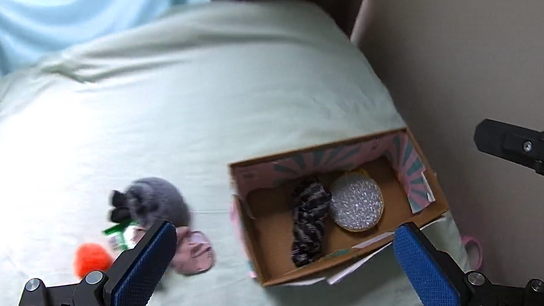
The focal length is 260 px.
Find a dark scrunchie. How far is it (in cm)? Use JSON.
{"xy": [307, 224], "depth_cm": 33.8}
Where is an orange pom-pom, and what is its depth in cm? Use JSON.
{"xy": [92, 259], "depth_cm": 25.8}
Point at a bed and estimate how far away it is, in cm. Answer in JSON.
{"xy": [202, 102], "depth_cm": 44.4}
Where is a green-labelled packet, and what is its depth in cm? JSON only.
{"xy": [120, 235], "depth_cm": 30.2}
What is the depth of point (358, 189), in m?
0.39
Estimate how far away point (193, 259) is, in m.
0.31
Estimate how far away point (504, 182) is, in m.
0.40
